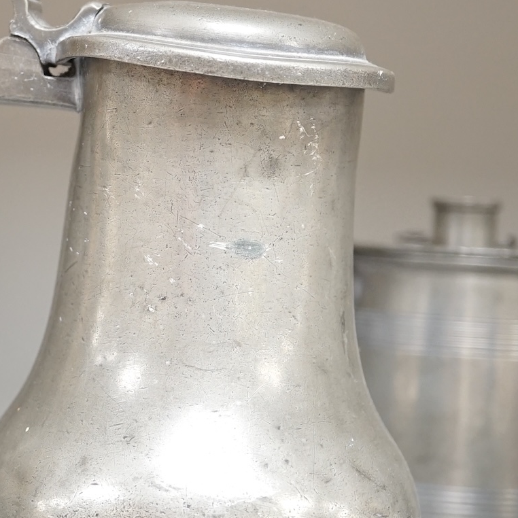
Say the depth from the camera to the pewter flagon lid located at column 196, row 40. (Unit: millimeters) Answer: Roughly 561 mm.
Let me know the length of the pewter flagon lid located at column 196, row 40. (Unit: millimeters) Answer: Roughly 105 mm.
